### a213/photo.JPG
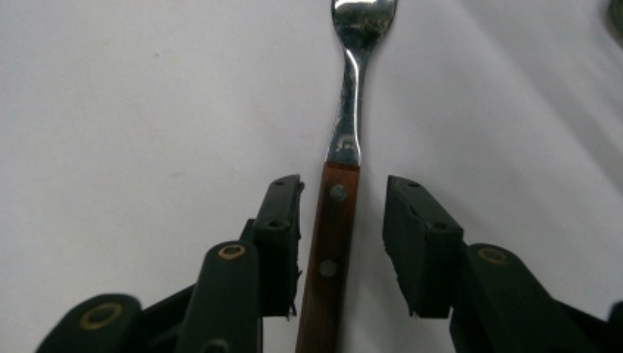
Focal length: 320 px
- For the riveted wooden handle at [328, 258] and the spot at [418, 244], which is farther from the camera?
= riveted wooden handle at [328, 258]
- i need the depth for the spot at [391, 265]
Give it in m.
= 0.119
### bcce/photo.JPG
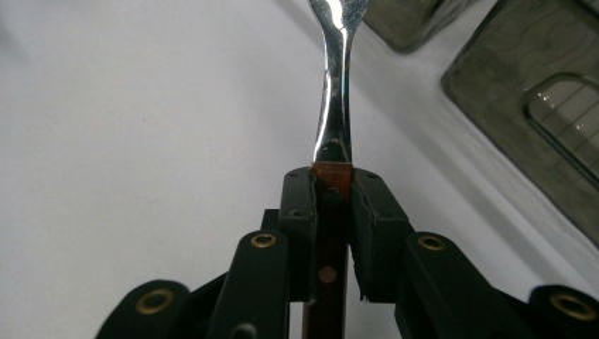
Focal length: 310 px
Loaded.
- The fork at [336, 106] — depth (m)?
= 0.083
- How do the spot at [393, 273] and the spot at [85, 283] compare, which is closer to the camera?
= spot at [393, 273]
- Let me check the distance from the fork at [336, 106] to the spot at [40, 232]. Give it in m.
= 0.180
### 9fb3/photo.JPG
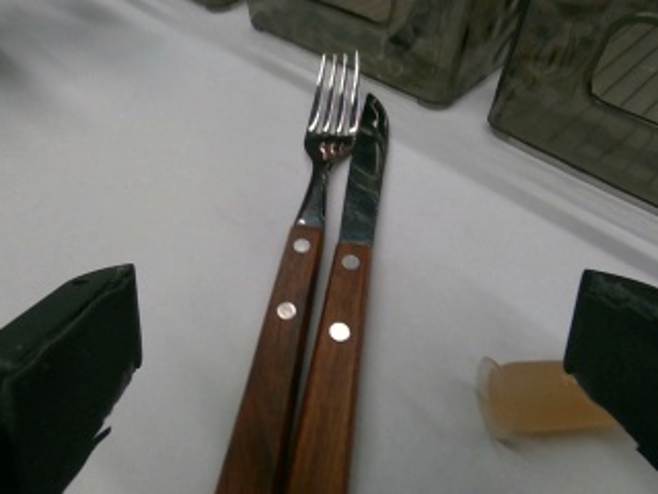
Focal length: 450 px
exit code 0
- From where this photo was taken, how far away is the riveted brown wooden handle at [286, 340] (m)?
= 0.133
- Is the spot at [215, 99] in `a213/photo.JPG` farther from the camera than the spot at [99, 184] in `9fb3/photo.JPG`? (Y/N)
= N
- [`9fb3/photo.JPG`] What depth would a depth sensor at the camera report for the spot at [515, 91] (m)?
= 0.187
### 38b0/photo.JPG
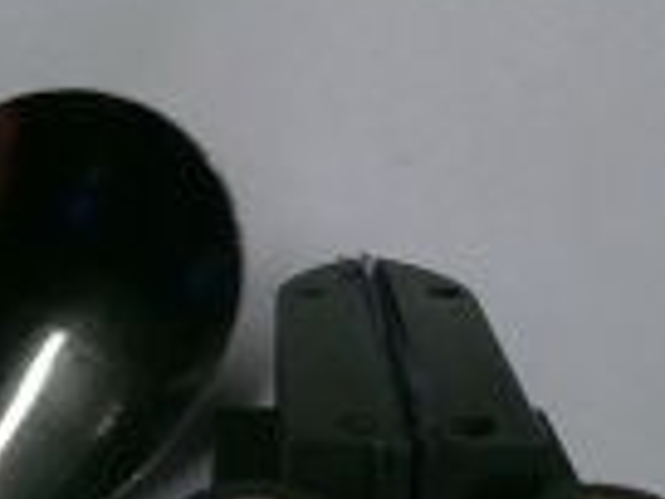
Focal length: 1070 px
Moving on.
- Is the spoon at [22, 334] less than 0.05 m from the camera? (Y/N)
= N
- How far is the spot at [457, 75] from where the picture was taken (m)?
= 0.136
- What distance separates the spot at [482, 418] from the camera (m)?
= 0.079
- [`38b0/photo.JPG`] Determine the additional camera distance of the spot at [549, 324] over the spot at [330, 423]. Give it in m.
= 0.047
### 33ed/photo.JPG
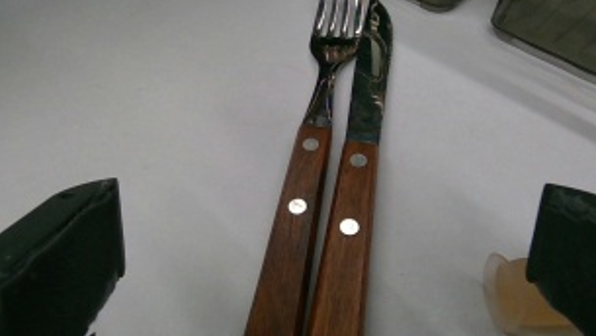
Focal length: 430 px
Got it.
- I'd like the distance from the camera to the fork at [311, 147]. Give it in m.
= 0.154
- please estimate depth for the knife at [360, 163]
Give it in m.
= 0.148
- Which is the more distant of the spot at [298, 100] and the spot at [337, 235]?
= spot at [298, 100]
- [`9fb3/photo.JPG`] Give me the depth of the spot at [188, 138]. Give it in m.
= 0.213
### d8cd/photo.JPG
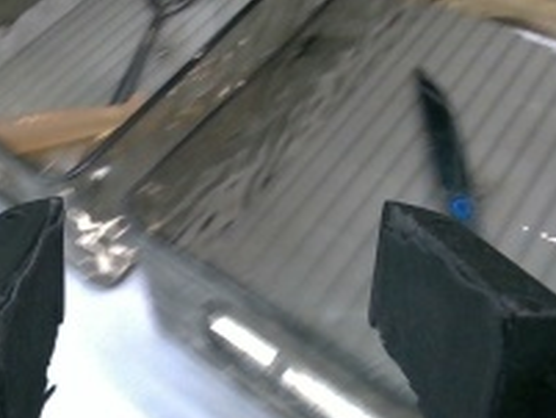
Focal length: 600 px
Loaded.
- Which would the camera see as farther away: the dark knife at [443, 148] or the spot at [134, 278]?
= dark knife at [443, 148]
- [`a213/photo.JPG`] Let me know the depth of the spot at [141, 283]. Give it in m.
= 0.127
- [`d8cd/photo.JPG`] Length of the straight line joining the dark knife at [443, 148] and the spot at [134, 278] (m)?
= 0.149
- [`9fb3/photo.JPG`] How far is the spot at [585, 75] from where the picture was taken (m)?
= 0.165
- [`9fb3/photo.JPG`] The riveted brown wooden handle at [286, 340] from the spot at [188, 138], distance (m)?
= 0.126
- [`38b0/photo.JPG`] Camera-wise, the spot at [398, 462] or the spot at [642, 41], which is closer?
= spot at [398, 462]
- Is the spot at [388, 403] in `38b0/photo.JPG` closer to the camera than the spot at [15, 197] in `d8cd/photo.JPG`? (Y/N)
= Y
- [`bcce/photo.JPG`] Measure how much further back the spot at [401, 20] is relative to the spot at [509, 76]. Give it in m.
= 0.030
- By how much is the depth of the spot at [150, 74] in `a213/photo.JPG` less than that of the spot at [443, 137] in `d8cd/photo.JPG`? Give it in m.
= 0.163
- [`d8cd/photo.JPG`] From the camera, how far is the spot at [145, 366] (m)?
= 0.223
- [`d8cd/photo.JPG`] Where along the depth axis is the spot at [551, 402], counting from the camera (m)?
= 0.076
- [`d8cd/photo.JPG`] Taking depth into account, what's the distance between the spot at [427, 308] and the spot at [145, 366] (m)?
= 0.157
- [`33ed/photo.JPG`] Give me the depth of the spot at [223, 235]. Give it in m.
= 0.145
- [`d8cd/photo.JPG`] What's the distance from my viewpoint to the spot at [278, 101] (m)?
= 0.235
